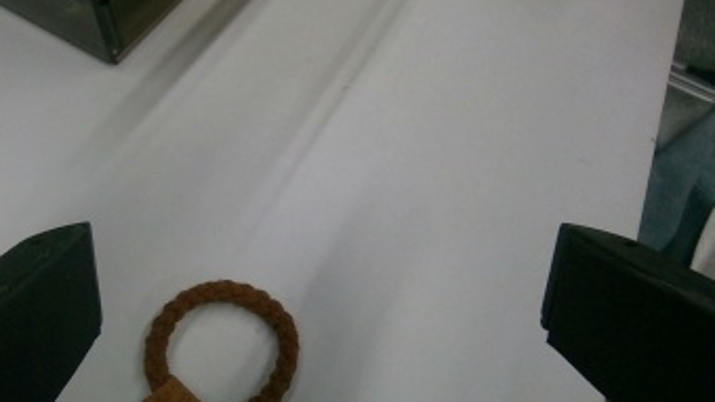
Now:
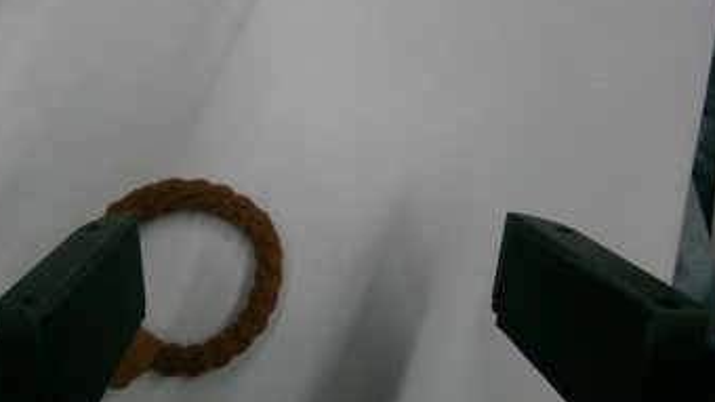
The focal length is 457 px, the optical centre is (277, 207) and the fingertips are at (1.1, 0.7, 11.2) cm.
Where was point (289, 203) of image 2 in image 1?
[308, 310]
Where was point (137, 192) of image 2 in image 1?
[185, 293]
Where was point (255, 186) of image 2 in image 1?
[286, 294]
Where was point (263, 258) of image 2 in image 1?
[284, 349]
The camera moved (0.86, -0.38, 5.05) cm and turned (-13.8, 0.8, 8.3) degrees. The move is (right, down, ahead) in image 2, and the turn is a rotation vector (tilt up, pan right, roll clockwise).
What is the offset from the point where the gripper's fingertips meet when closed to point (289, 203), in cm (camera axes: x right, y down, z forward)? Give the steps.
In image 1: (308, 310)
Lens distortion: small
With the camera's turn undone = (308, 310) rotated by (13.8, -0.8, -8.3) degrees = (307, 194)
Shift in x = 307 - 289 = 18 px
Pixels from centre = 307 - 277 = 30 px
Depth = (focal length * move right - pixels from centre * move ahead) / shift = (457 * 0.86 - 30 * 5.05) / 18 = (393.02 - 151.5) / 18 = 241.52 / 18 = 13.4 cm
Right of the camera = (x - centre x) * depth / focal length = (289 - 277) * 13.4 / 457 = 0.4 cm
Down from the camera = (y - centre y) * depth / focal length = (203 - 207) * 13.4 / 457 = -0.1 cm
Offset = (right, down, depth) - fingertips = (0.4, -0.1, 13.4) - (1.1, 0.7, 11.2) = (-0.7, -0.8, 2.2) cm
Between the fingers? no
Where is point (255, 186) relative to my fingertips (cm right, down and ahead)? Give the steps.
In image 1: (286, 294)
Lens distortion: small
With the camera's turn undone = (286, 294) rotated by (13.8, -0.8, -8.3) degrees = (284, 182)
Shift in x = 284 - 255 = 29 px
Pixels from centre = 284 - 277 = 7 px
Depth = (focal length * move right - pixels from centre * move ahead) / shift = (457 * 0.86 - 7 * 5.05) / 29 = (393.02 - 35.35) / 29 = 357.67 / 29 = 12.3 cm
Right of the camera = (x - centre x) * depth / focal length = (255 - 277) * 12.3 / 457 = -0.6 cm
Down from the camera = (y - centre y) * depth / focal length = (186 - 207) * 12.3 / 457 = -0.6 cm
Offset = (right, down, depth) - fingertips = (-0.6, -0.6, 12.3) - (1.1, 0.7, 11.2) = (-1.7, -1.3, 1.1) cm
Between the fingers? maybe
